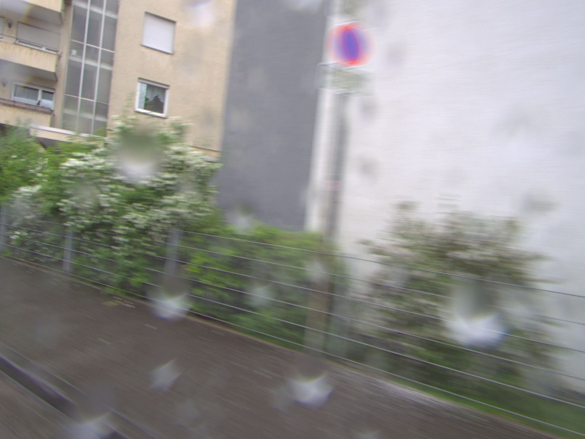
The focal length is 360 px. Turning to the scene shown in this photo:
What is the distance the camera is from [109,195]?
17.9 ft

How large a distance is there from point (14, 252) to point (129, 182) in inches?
166

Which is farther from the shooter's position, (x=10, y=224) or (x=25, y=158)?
(x=25, y=158)

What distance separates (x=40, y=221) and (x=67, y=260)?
1.50 meters

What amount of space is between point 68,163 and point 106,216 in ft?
3.17

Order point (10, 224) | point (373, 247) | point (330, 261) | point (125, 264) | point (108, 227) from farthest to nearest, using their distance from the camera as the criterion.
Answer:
point (10, 224)
point (108, 227)
point (125, 264)
point (373, 247)
point (330, 261)

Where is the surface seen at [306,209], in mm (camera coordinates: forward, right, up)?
(6193, 229, 159)

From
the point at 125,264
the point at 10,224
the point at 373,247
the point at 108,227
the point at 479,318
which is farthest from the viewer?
the point at 10,224

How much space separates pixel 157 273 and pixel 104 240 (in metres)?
1.28

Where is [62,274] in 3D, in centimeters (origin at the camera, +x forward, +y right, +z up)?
(631, -416, -95)

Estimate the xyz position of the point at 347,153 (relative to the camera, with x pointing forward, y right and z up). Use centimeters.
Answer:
(593, 89, 103)

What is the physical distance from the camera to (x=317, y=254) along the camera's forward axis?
4.50m

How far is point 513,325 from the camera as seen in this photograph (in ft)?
10.8

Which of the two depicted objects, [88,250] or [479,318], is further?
[88,250]

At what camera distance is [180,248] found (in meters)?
4.93

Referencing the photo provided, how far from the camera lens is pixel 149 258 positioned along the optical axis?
17.4 feet

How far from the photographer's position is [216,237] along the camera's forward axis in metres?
4.94

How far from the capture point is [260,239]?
4694 millimetres

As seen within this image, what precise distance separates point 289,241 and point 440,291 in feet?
6.81

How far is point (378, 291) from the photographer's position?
388 cm

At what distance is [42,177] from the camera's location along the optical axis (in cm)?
765

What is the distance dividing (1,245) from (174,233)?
5.06 m

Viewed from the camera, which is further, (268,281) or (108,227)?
(108,227)
